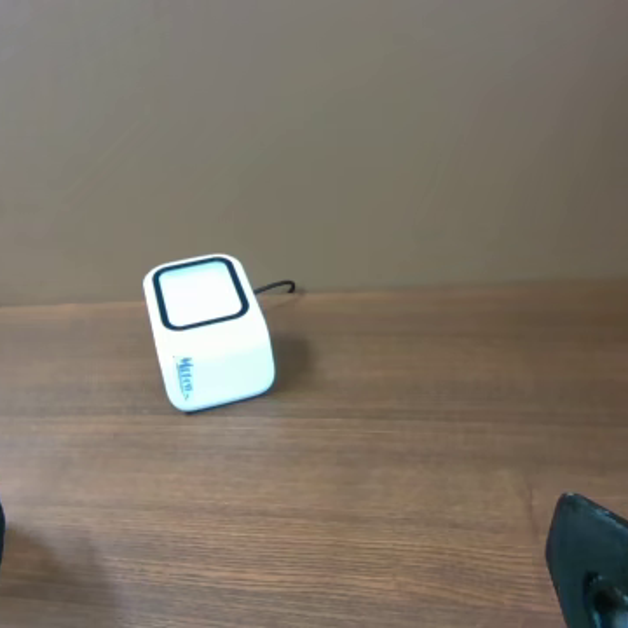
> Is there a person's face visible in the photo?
No, there isn't.
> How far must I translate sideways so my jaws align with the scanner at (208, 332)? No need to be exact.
It comes to 5 cm to the left.
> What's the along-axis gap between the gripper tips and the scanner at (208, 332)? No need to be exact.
Close to 33 cm.
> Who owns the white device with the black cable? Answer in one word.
Unknown
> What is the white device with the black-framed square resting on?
A brown wood-grain surface.
